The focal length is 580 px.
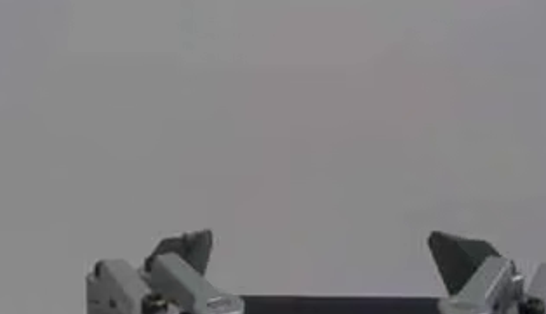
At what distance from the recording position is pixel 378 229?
0.50 m

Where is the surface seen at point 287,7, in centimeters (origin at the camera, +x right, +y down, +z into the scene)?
(1.4, -14.3, 54.1)

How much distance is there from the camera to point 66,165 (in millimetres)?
681

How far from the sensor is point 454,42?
46.4 centimetres

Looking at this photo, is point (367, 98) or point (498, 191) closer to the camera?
point (498, 191)

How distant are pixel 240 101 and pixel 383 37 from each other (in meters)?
0.16

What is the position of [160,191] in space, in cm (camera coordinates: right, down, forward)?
(-11.9, 3.6, 62.5)

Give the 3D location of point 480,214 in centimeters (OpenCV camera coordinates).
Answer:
(16.6, 4.5, 45.7)

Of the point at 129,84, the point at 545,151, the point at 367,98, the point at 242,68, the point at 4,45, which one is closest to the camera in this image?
the point at 545,151

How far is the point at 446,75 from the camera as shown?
0.47 metres

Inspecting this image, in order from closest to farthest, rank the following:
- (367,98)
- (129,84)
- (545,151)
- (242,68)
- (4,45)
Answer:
(545,151)
(367,98)
(242,68)
(129,84)
(4,45)

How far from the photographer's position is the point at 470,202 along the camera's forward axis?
46.1 cm

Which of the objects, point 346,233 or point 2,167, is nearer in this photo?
point 346,233

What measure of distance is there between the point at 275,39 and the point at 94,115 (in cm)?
24.2

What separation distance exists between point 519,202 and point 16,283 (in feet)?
1.91

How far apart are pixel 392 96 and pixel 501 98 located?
0.296 ft

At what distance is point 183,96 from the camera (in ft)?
1.99

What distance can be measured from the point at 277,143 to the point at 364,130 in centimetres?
8.9

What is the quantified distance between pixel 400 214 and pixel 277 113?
15.0 centimetres

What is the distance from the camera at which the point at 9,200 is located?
2.366 feet

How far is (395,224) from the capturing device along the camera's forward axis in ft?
1.61

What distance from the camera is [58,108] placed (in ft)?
2.24

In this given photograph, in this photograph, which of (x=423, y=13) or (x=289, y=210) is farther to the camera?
(x=289, y=210)
